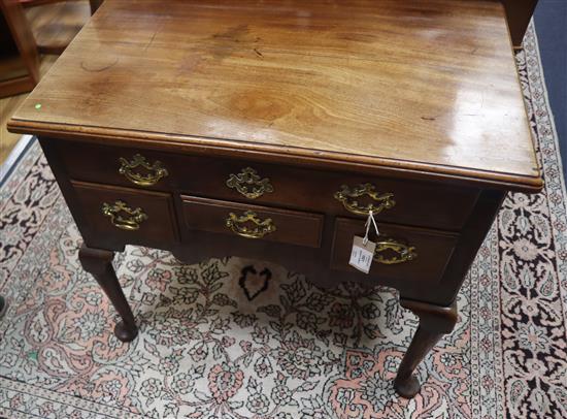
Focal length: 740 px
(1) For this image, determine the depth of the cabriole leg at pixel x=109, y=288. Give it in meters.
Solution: Approximately 1.426 metres
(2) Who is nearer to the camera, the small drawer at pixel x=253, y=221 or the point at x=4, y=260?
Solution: The small drawer at pixel x=253, y=221
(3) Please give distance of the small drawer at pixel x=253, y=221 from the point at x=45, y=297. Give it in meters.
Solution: Approximately 0.664 metres
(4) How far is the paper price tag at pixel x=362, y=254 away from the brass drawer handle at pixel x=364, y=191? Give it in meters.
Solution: Approximately 0.119 metres
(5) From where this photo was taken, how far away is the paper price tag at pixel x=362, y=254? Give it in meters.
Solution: Approximately 1.182 metres
